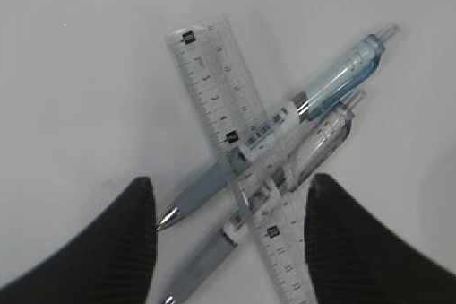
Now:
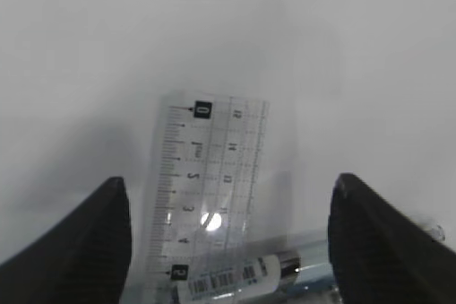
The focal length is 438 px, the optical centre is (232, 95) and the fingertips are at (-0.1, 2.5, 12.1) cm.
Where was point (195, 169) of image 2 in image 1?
[205, 73]
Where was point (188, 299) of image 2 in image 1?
[248, 150]
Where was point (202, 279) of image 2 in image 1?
[252, 136]
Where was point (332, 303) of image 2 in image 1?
[344, 111]
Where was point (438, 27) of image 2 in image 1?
out of view
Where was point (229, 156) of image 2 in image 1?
[221, 55]
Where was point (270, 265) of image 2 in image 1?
[289, 108]
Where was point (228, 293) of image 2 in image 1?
[270, 135]
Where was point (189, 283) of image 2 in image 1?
[245, 142]
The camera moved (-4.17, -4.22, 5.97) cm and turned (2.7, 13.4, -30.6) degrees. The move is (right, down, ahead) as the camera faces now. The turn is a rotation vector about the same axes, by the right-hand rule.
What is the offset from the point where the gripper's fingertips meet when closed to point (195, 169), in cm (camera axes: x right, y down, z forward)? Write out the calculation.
Match in image 1: (205, 73)
Lens distortion: small
Corrected for the turn = (205, 73) rotated by (-2.7, -13.4, 30.6) degrees = (114, 54)
Parallax in y = 54 - 169 = -115 px
Pixels from centre = 54 - 95 = -41 px
Depth = (focal length * move down - pixels from centre * move ahead) / parallax = (438 * (-4.22) - (-41) * 5.97) / (-115) = (-1848.36 - (-244.77)) / (-115) = -1603.59 / (-115) = 13.9 cm
Right of the camera = (x - centre x) * depth / focal length = (195 - 232) * 13.9 / 438 = -1.2 cm
Down from the camera = (y - centre y) * depth / focal length = (169 - 95) * 13.9 / 438 = 2.3 cm
Offset = (right, down, depth) - fingertips = (-1.2, 2.3, 13.9) - (-0.1, 2.5, 12.1) = (-1.1, -0.2, 1.8) cm
Between the fingers? no
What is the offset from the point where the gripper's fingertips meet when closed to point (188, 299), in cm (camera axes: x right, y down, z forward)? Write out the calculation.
Match in image 1: (248, 150)
Lens distortion: small
Corrected for the turn = (248, 150) rotated by (-2.7, -13.4, 30.6) degrees = (112, 145)
Parallax in y = 145 - 299 = -154 px
Pixels from centre = 145 - 95 = 50 px
Depth = (focal length * move down - pixels from centre * move ahead) / parallax = (438 * (-4.22) - 50 * 5.97) / (-154) = (-1848.36 - 298.5) / (-154) = -2146.86 / (-154) = 13.9 cm
Right of the camera = (x - centre x) * depth / focal length = (188 - 232) * 13.9 / 438 = -1.4 cm
Down from the camera = (y - centre y) * depth / focal length = (299 - 95) * 13.9 / 438 = 6.5 cm
Offset = (right, down, depth) - fingertips = (-1.4, 6.5, 13.9) - (-0.1, 2.5, 12.1) = (-1.3, 4.0, 1.8) cm
Between the fingers? no
